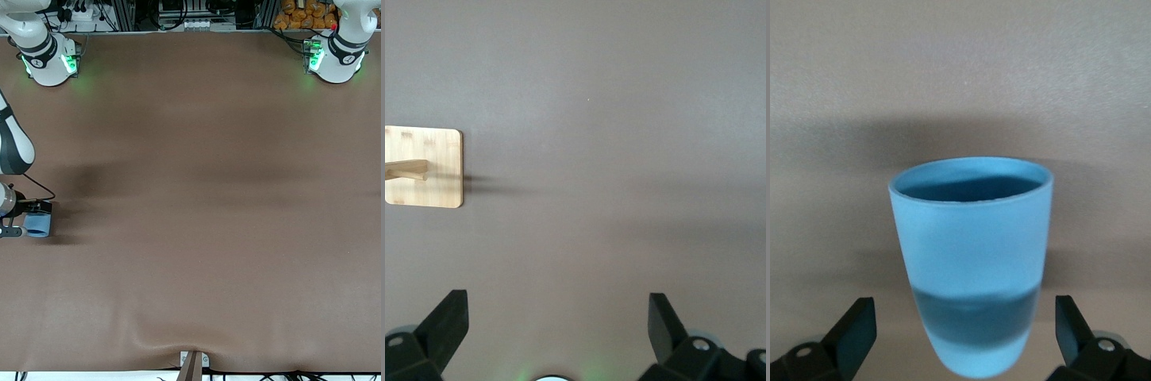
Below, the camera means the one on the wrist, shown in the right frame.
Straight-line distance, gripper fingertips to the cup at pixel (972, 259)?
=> ~47 mm
